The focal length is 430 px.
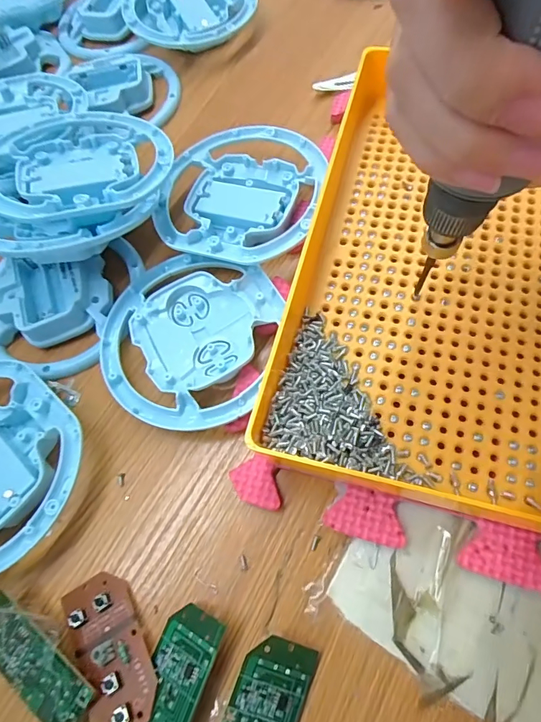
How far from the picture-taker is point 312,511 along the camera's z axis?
0.655 ft

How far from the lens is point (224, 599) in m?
0.188

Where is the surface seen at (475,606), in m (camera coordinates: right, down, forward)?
(0.083, 0.099, 0.174)

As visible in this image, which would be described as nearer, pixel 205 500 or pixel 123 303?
pixel 205 500

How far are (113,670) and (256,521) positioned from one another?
8.1cm

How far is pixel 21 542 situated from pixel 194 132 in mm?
285

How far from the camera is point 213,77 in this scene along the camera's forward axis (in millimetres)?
332

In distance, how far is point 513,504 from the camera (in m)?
0.170

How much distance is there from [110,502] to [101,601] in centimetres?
4.4

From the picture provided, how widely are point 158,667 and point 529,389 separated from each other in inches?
7.70

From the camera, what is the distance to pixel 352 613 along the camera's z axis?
0.588 ft

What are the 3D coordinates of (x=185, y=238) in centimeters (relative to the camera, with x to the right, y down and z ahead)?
(-4.9, -7.1, 24.9)

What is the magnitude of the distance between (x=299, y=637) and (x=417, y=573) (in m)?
0.056

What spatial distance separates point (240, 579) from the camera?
0.626ft

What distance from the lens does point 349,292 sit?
220 mm

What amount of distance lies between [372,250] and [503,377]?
3.56 inches

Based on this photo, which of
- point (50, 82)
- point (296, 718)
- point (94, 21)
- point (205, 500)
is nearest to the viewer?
point (296, 718)

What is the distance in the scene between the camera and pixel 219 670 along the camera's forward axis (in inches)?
6.95

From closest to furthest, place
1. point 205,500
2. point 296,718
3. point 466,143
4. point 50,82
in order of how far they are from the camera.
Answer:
1. point 466,143
2. point 296,718
3. point 205,500
4. point 50,82

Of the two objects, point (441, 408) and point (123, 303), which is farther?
point (123, 303)

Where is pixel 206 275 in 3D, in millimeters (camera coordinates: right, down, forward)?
(-36, -47, 240)

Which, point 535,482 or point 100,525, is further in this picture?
point 100,525

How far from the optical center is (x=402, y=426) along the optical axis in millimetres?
190
